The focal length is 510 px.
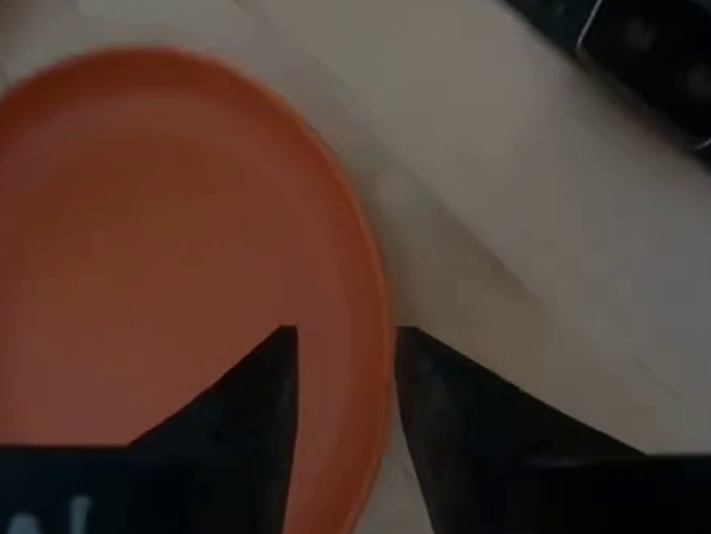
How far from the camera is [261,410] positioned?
0.222 feet

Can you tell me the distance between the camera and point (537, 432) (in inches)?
2.54

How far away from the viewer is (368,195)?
16.6 cm

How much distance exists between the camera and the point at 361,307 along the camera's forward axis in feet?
0.508

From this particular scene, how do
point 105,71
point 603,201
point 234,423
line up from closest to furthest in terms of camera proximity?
point 234,423 < point 603,201 < point 105,71

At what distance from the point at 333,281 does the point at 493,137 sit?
66 mm

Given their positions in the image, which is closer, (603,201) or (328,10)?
(603,201)

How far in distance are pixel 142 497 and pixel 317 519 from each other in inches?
5.13

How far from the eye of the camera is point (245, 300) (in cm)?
16.8

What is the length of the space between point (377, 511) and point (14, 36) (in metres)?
0.240

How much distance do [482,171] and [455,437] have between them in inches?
3.98

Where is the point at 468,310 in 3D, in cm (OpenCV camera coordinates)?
(3.3, 1.3, 15.5)

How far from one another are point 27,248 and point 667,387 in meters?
0.222

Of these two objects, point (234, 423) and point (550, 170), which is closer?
point (234, 423)

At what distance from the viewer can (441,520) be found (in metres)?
0.084

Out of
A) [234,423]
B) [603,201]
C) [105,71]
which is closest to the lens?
[234,423]

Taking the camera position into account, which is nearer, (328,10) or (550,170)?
(550,170)

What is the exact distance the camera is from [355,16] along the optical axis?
173mm

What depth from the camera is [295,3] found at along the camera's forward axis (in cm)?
17.9

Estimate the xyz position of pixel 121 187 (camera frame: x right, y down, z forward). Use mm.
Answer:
(-87, -30, 182)

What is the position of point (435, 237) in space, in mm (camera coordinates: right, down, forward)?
(24, -9, 160)

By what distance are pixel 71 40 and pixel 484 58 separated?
16.5 cm

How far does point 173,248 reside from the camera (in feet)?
0.577
